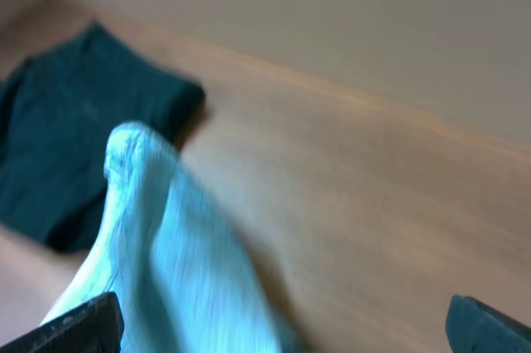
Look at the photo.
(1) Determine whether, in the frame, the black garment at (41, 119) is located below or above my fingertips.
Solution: Above
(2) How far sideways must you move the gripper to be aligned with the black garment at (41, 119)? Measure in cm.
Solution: 29.6 left
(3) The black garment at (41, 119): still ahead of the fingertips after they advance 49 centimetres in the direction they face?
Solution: No
